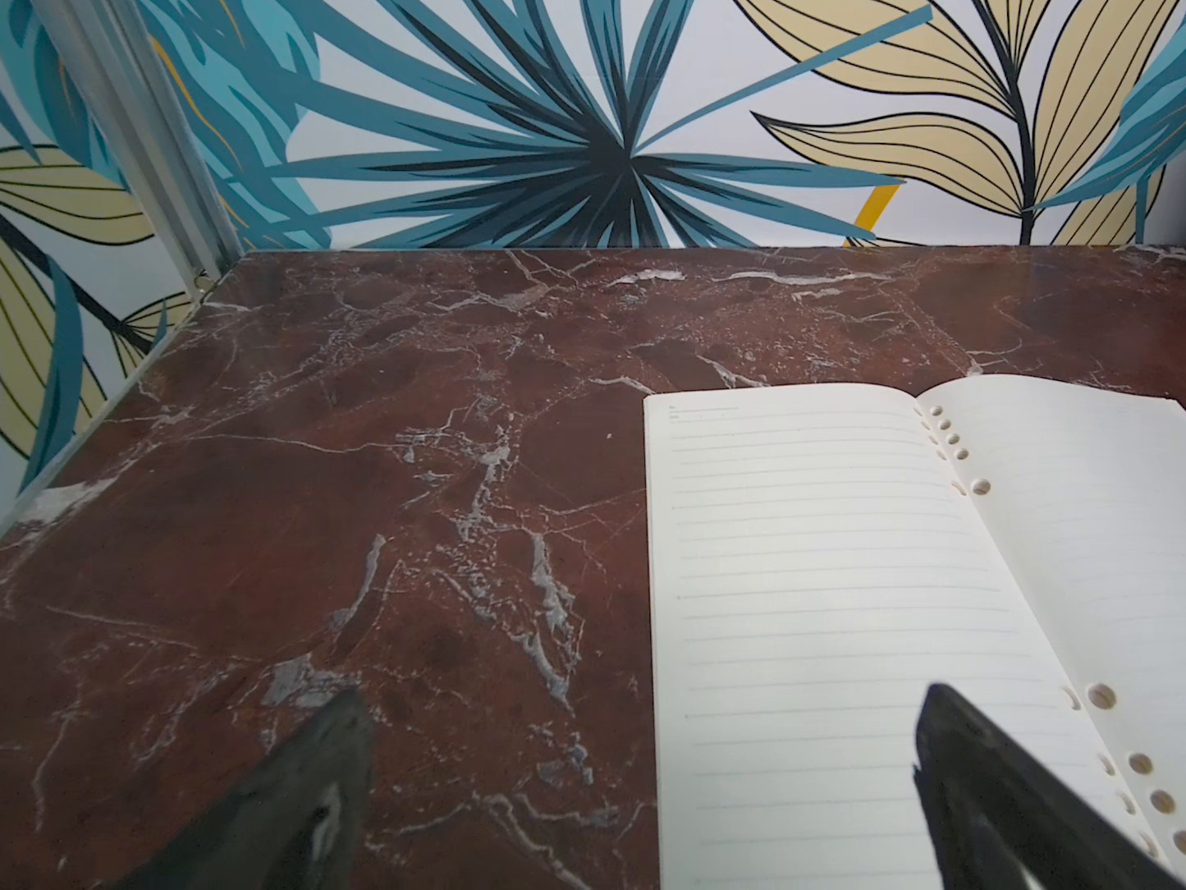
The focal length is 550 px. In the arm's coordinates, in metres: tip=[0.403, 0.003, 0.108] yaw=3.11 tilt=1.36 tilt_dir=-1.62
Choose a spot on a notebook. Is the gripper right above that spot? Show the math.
Notebook: at (1018, 539)
Where the gripper would land: (621, 867)
Offset right in the image ~ 0.170 m
Offset up in the image ~ 0.106 m
Image right, in the arm's axes = (cos(yaw), sin(yaw)) = (cos(3.11), sin(3.11)) = (-1.000, 0.032)
Image up, in the arm's axes = (-sin(yaw), cos(yaw)) = (-0.032, -1.000)
Move = offset right * image right + offset up * image up = 0.170 * (-1.000, 0.032) + 0.106 * (-0.032, -1.000) = (-0.173, -0.101) m
New position = tip + move = (0.403, 0.003) + (-0.173, -0.101) = (0.230, -0.098) m
Distance to move = sqrt((-0.173)**2 + (-0.101)**2) = 0.200 m
Lined up (within 0.02 m)? 0.200 >= 0.02, so no
